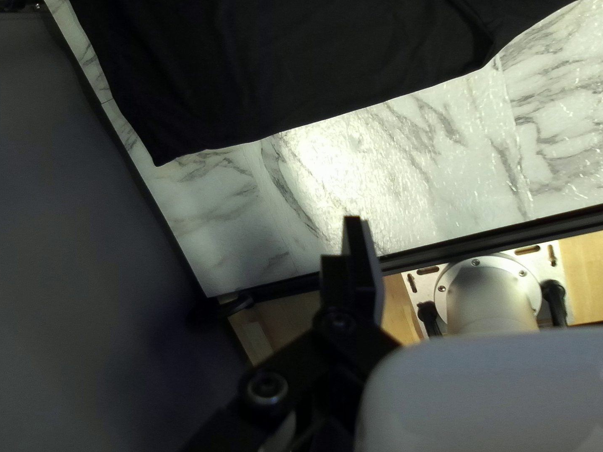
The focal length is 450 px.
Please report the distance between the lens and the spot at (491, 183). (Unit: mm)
About 514 mm.
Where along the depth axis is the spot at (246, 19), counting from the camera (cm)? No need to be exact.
About 50 cm.
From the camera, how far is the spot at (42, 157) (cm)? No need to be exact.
About 53 cm.
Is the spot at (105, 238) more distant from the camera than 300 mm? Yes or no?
Yes.
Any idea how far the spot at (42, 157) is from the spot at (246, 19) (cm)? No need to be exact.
About 28 cm.
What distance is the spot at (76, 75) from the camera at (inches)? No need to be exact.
About 23 in.
